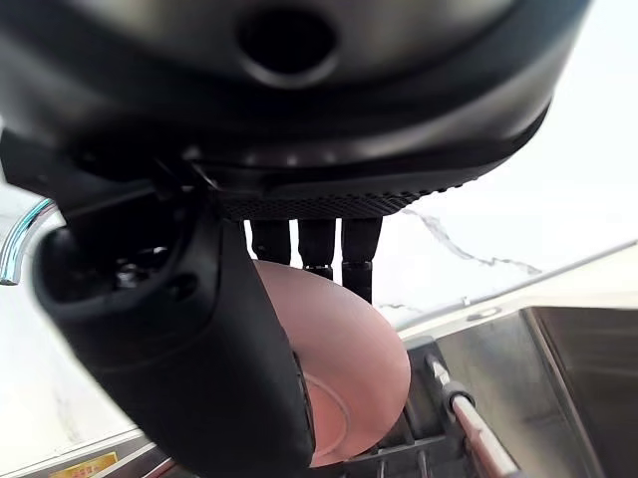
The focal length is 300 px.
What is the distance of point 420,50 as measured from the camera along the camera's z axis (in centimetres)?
4.2

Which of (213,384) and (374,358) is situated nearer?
(213,384)

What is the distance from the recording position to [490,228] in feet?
1.34

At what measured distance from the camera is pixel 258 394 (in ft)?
0.22

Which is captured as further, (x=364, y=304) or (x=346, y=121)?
(x=364, y=304)

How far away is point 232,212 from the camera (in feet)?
0.24

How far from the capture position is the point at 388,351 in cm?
12.5

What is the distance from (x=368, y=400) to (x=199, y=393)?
93mm

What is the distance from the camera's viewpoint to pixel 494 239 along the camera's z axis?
0.41m

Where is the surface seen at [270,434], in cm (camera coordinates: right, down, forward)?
(-1.2, 4.6, 7.5)

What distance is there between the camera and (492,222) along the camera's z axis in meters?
0.41

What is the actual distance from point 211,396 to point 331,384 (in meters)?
0.07

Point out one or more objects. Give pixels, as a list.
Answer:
- plate (350, 369)

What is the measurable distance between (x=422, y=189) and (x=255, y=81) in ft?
0.15

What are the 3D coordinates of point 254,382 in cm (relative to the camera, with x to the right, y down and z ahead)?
(-1.4, 2.9, 6.7)

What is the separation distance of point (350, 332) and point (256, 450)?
0.05 meters

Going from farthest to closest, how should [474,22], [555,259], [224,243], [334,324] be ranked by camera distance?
[555,259], [334,324], [224,243], [474,22]

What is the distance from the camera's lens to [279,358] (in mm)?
77
